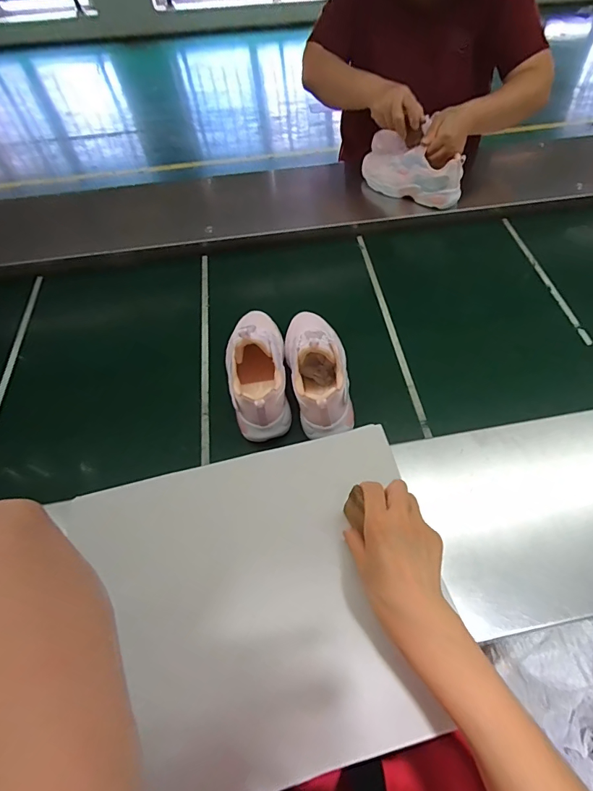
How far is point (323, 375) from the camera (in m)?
0.556
